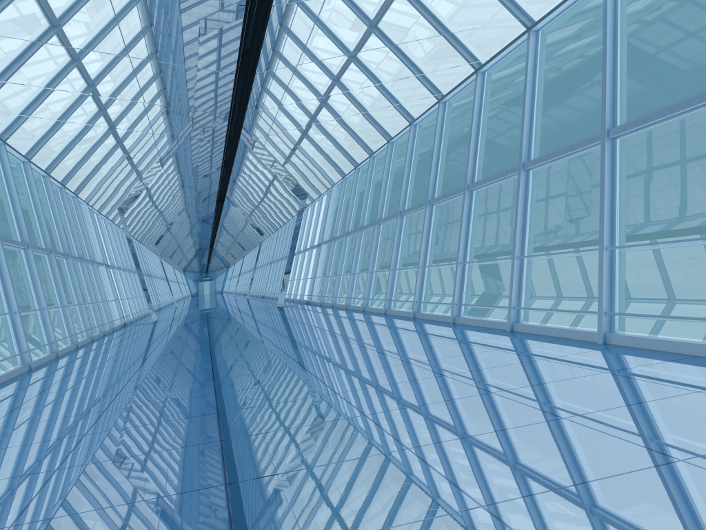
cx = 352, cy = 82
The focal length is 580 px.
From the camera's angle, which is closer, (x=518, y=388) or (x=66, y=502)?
(x=66, y=502)

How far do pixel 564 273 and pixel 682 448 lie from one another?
3727 centimetres

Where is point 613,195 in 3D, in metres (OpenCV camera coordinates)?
(2.99, 1.29, 6.68)

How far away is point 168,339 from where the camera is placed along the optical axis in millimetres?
12909

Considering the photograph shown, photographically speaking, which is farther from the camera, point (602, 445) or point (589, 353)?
point (589, 353)

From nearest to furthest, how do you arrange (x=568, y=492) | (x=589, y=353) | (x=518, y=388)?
(x=568, y=492), (x=518, y=388), (x=589, y=353)

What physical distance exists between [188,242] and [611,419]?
35.7m

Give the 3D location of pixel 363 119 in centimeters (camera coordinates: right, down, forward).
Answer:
(23, 80, 1274)

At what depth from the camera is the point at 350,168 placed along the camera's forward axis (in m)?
20.2

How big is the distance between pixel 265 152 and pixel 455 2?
702cm

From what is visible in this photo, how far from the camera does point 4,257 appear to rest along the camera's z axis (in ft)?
33.6

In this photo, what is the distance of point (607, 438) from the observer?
3.11 metres

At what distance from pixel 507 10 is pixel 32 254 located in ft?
35.1

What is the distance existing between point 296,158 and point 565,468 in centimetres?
1239

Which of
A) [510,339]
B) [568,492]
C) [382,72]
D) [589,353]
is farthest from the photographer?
[382,72]

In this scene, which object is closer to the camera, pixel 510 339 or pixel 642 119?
pixel 642 119

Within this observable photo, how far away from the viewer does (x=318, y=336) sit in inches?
396

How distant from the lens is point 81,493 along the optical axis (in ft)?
10.4

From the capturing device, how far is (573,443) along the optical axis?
3.09 metres

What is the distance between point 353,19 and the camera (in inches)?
267

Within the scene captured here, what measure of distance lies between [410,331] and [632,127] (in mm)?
4887

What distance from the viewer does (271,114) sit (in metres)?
9.91

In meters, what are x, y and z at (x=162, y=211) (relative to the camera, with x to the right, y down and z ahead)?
(-7.24, 4.88, 22.16)
